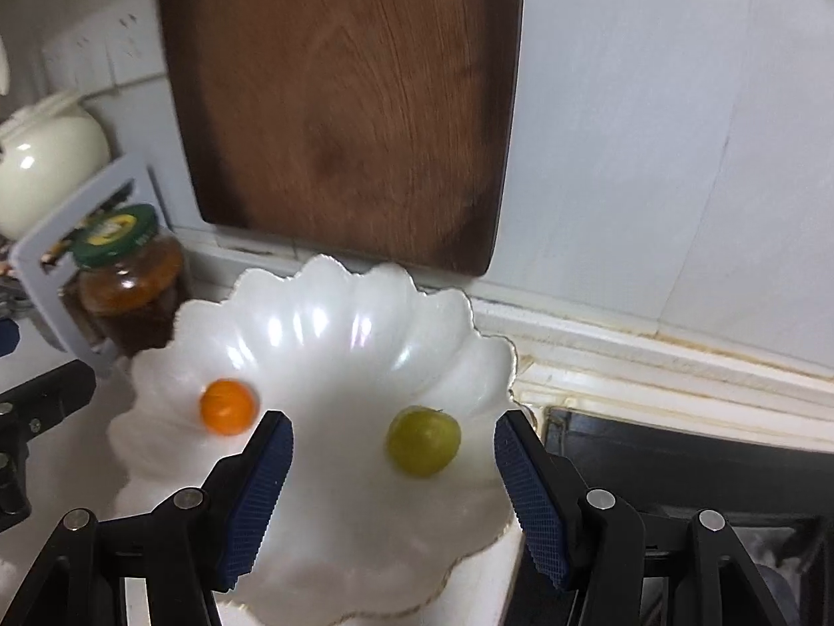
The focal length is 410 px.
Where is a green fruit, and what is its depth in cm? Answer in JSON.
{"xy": [422, 445], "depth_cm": 24.7}
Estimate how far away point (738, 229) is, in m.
0.214
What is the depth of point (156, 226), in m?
0.280
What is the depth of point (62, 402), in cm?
10.9
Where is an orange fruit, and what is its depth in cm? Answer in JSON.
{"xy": [226, 406], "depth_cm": 27.7}
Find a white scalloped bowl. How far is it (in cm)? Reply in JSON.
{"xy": [334, 349], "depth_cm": 34.7}
